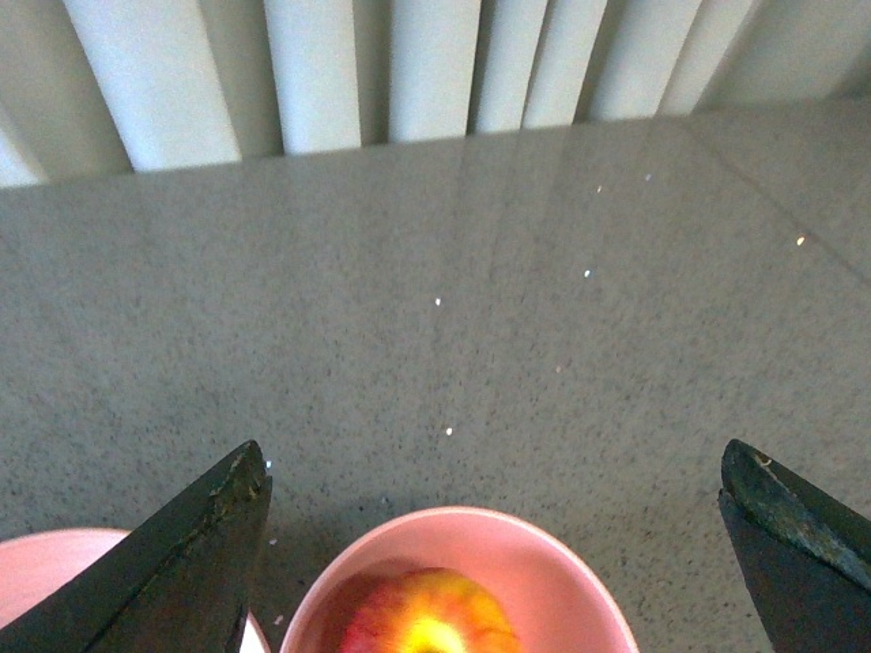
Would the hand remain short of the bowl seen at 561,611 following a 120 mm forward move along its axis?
No.
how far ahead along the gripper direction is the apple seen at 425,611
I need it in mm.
40 mm.
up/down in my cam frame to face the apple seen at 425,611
Down.
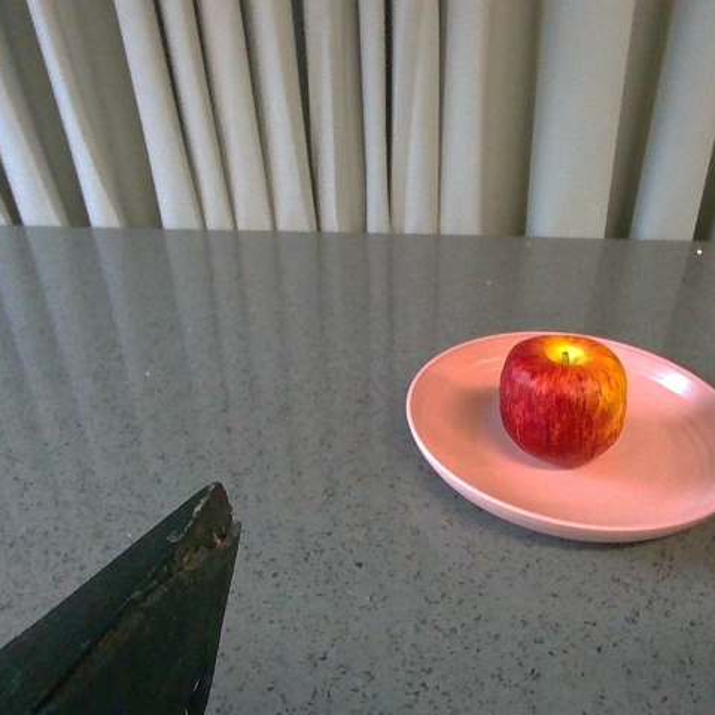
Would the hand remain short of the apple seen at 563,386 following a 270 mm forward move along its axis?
No.
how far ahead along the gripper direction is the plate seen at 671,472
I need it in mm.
182 mm.
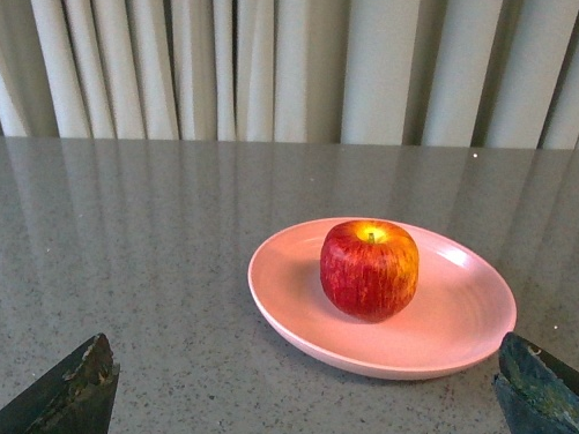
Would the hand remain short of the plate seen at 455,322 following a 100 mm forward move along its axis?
Yes.
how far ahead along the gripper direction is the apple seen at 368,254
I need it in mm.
182 mm.
